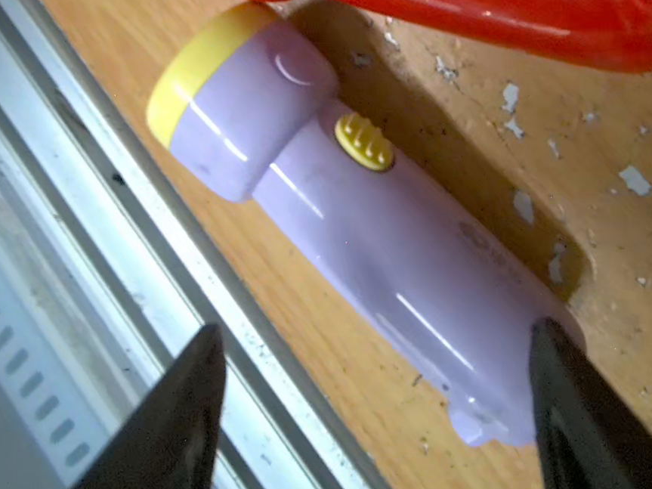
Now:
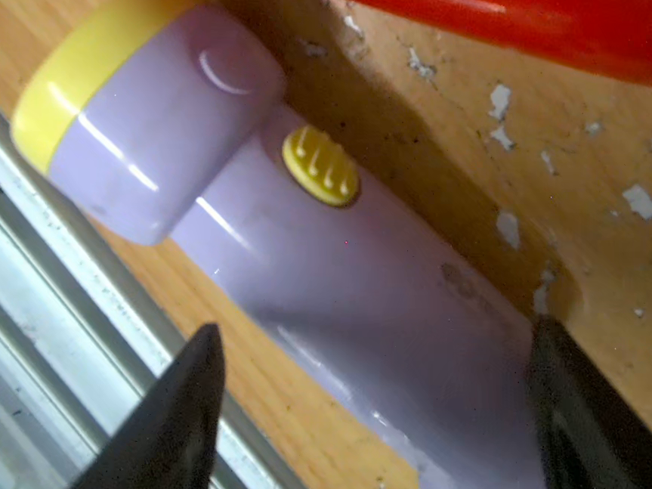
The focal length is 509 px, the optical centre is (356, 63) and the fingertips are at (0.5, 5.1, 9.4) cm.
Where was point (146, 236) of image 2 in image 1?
[236, 194]
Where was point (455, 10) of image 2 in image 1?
[456, 16]
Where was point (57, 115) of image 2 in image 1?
[177, 102]
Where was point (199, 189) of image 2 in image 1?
[272, 156]
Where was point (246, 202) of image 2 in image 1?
[307, 164]
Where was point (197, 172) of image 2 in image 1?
[272, 143]
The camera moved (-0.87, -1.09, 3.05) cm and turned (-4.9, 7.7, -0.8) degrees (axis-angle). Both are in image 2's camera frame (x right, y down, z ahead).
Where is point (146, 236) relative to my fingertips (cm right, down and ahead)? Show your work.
Same point in image 1: (236, 194)
Lens distortion: small
Without the rotation = (236, 194) rotated by (4.9, -7.7, 0.8) degrees = (162, 151)
Parallax in y = 151 − 236 = -85 px
Pixels from centre = 151 − 63 = 88 px
Depth = (focal length × move down − pixels from centre × move ahead) / parallax = (509 × (-1.09) − 88 × 3.05) / (-85) = (-554.81 − 268.4) / (-85) = -823.21 / (-85) = 9.7 cm
Right of the camera ≈ -4.0 cm
Down from the camera ≈ 3.1 cm
From the fingertips = (right, down, depth) − fingertips = (-4.0, 3.1, 9.7) − (0.5, 5.1, 9.4) = (-4.5, -2.0, 0.3) cm
Would the fingertips close on that exact spot? maybe
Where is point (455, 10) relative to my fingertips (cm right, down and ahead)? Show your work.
Same point in image 1: (456, 16)
Lens distortion: small
Without the rotation = (456, 16) rotated by (4.9, -7.7, 0.8) degrees = (388, -26)
Parallax in x = 388 − 455 = -67 px
Pixels from centre = 388 − 356 = 32 px
Depth = (focal length × move right − pixels from centre × move ahead) / parallax = (509 × (-0.87) − 32 × 3.05) / (-67) = (-442.83 − 97.6) / (-67) = -540.43 / (-67) = 8.1 cm
Right of the camera = (x − centre x) × depth / focal length = (455 − 356) × 8.1 / 509 = 1.6 cm
Down from the camera = (y − centre y) × depth / focal length = (10 − 63) × 8.1 / 509 = -0.8 cm
From the fingertips = (right, down, depth) − fingertips = (1.6, -0.8, 8.1) − (0.5, 5.1, 9.4) = (1.1, -5.9, -1.3) cm
Would the fingertips close on that exact spot? no
